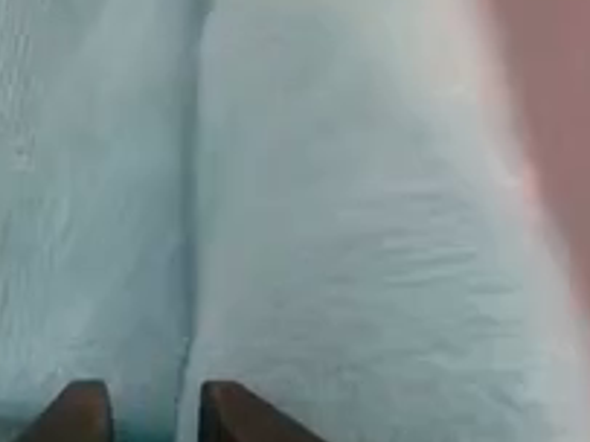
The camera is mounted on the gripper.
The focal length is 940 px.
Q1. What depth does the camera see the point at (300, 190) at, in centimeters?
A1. 13.3 cm, roughly.

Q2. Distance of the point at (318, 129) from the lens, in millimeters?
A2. The point at (318, 129) sits about 138 mm away.

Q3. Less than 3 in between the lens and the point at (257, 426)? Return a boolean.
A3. false

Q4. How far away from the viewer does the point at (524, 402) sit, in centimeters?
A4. Approximately 11.7 cm.

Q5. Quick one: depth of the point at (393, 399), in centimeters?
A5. Maybe 11.8 cm.

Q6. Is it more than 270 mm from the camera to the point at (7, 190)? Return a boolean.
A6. false

